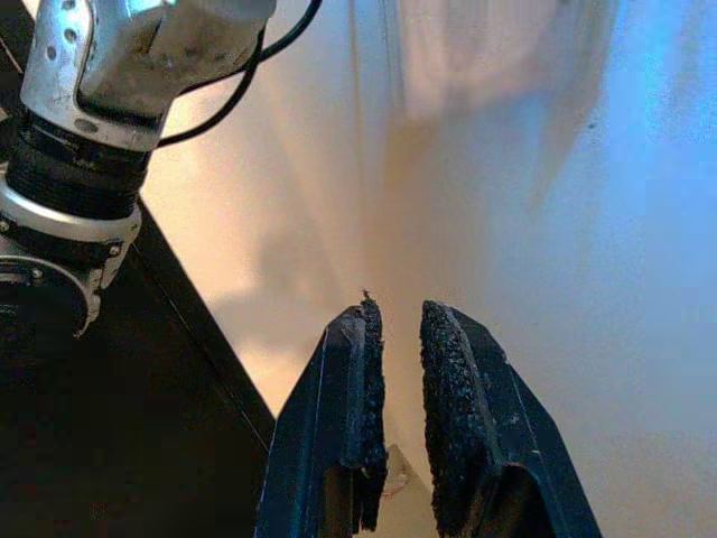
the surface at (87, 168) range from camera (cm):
19.6
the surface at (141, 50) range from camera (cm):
16.2
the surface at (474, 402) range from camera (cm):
7.4
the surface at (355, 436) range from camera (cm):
6.8
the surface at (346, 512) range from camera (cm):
7.1
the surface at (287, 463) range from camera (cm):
6.8
